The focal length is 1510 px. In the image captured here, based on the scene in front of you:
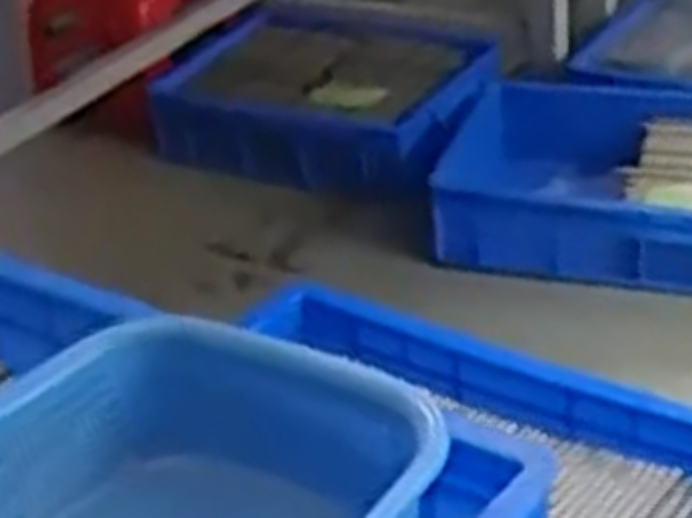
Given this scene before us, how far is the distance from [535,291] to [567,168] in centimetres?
25.8

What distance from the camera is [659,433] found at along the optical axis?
96.2cm

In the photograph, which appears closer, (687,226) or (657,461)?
(657,461)

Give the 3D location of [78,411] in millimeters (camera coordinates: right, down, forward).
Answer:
(-122, 70, 687)

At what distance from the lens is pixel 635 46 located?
1.991 meters

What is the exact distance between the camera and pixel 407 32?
1.983 m

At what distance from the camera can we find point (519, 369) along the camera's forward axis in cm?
101.3

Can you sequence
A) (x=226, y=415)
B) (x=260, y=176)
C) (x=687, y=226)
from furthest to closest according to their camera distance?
(x=260, y=176), (x=687, y=226), (x=226, y=415)

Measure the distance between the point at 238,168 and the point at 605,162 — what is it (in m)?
0.443

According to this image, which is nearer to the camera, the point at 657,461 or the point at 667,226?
the point at 657,461

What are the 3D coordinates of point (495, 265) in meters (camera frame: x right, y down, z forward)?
(0.165, 0.008, 1.670)

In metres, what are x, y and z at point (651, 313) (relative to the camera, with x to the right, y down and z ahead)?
(0.325, 0.059, 1.608)

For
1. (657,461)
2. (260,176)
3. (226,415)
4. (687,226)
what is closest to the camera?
(226,415)

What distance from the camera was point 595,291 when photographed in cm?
163.2

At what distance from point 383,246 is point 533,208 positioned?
18.6 centimetres

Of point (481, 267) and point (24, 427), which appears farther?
point (481, 267)

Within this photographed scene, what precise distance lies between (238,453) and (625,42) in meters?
1.431

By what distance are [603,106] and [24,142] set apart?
688 millimetres

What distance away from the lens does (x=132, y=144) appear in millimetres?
1827

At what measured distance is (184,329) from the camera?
688mm

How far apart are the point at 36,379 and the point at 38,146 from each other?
3.663 feet

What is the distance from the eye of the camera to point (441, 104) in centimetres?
181.2

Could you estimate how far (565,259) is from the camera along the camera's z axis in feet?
5.426
